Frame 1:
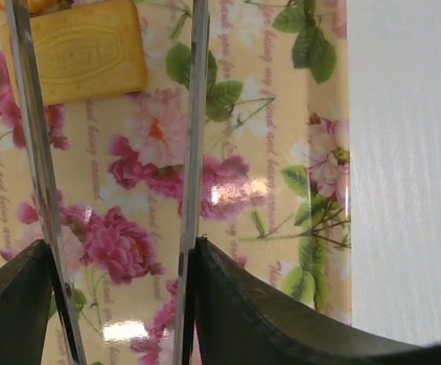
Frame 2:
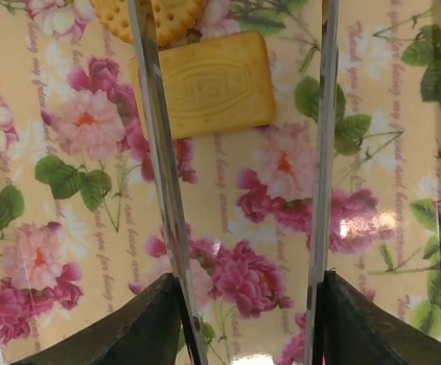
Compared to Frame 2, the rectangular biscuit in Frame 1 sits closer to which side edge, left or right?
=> Left
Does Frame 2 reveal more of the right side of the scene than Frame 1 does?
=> No
